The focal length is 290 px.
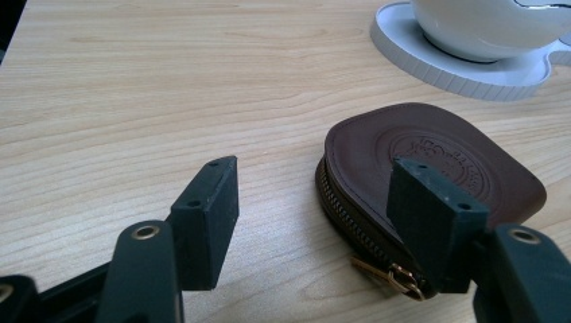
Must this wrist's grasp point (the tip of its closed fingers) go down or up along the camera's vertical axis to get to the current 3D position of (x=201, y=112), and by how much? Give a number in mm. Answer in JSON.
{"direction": "up", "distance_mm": 38}

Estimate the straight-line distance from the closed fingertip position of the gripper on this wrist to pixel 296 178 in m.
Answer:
0.051

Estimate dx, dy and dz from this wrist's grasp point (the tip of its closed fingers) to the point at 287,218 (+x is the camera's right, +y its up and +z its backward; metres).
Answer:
(-0.009, -0.022, -0.033)

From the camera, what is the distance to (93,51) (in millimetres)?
213

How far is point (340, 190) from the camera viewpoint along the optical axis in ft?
0.418

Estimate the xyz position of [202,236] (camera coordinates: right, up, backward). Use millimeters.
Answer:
(-20, -18, -71)

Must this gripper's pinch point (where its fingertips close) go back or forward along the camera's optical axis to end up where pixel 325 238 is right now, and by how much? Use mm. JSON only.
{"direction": "forward", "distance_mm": 29}

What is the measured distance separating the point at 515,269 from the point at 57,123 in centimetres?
20.9

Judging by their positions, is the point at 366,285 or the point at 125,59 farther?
the point at 125,59

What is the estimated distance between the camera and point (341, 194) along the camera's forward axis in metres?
0.128

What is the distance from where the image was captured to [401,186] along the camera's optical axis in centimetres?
8.9

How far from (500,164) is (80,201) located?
210mm

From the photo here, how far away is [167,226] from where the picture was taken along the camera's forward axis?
0.068m

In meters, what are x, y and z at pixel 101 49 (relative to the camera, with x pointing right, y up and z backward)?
(-0.137, 0.084, -0.216)

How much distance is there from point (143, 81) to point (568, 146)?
312mm

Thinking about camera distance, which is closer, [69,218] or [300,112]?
[69,218]

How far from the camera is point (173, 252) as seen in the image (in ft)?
0.197

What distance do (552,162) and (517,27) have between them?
10.0 cm

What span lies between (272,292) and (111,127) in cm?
13.0

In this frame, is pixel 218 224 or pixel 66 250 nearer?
pixel 218 224

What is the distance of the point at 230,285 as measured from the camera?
0.121 metres

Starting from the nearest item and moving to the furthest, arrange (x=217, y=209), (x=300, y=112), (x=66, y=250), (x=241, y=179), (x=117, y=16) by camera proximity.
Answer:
(x=217, y=209) → (x=66, y=250) → (x=241, y=179) → (x=300, y=112) → (x=117, y=16)

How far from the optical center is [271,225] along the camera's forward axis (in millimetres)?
142

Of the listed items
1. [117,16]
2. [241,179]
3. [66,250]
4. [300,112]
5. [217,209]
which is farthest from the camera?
[117,16]

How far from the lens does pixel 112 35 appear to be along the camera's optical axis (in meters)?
0.231

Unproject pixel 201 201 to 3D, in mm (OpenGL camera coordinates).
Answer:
(-21, -10, -73)

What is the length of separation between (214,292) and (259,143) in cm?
8.8
